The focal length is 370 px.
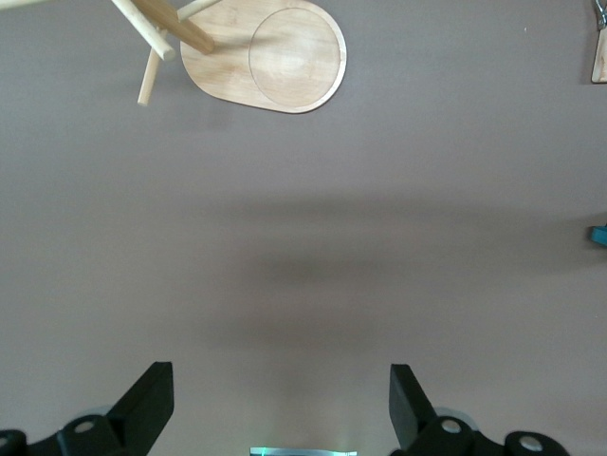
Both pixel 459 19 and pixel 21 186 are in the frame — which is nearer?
pixel 459 19

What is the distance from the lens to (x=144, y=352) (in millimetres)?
622

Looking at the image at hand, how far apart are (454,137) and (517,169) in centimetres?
10.0

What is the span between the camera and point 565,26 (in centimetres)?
45.5

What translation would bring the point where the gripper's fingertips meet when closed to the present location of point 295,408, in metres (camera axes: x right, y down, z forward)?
(-0.009, 0.244, 0.471)

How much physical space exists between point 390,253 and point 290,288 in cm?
16.2

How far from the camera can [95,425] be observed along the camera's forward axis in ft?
0.340

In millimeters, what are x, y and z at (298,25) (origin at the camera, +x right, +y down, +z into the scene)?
(-10, -263, 465)

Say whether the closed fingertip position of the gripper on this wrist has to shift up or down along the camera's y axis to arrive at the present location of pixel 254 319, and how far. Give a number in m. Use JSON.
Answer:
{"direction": "down", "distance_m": 0.078}

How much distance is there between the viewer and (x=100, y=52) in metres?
0.495

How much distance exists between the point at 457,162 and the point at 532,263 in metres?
0.193

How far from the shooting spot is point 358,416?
632 mm

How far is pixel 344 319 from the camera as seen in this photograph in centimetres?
58.3

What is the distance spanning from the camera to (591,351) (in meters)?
0.575

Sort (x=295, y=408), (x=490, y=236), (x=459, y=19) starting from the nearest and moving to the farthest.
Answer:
(x=459, y=19) < (x=490, y=236) < (x=295, y=408)

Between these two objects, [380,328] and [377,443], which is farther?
[377,443]

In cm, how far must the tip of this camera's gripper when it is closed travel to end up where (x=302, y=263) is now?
39.7

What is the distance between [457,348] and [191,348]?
17.17 inches

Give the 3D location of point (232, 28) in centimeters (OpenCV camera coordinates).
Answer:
(-9.5, -26.4, 47.2)

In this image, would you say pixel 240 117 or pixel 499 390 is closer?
pixel 240 117

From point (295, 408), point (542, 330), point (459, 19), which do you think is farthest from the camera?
point (295, 408)

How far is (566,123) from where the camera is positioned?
1.594 feet

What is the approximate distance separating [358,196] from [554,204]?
27.6cm

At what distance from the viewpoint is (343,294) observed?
571mm

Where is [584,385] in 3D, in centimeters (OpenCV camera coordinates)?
(45.1, 24.8, 59.1)

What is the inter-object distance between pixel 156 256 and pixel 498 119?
533mm

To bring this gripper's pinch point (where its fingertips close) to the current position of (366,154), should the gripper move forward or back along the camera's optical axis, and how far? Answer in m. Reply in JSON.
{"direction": "forward", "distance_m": 0.347}
